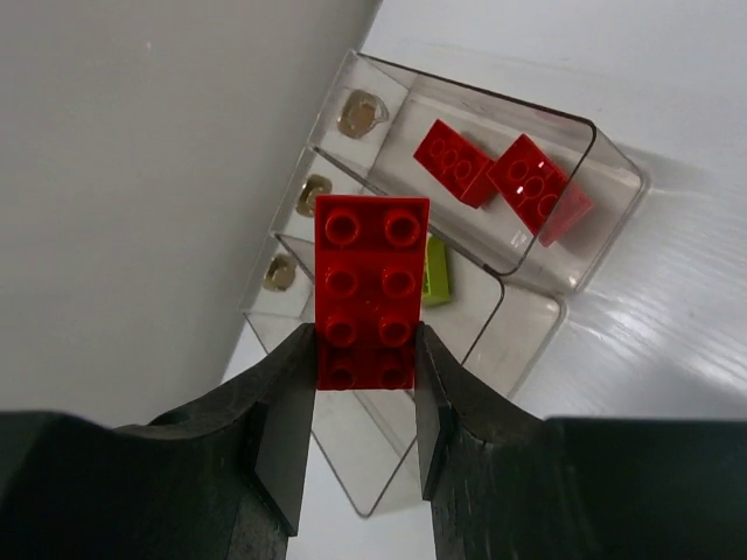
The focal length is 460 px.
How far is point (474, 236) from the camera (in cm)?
30.5
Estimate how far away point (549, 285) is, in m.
0.26
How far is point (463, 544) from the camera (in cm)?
6.8
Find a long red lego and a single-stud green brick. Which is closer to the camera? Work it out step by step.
Long red lego: at (369, 247), depth ~ 13.0 cm
Single-stud green brick: at (437, 294), depth ~ 29.9 cm
Depths: 13.0 < 29.9
Answer: long red lego
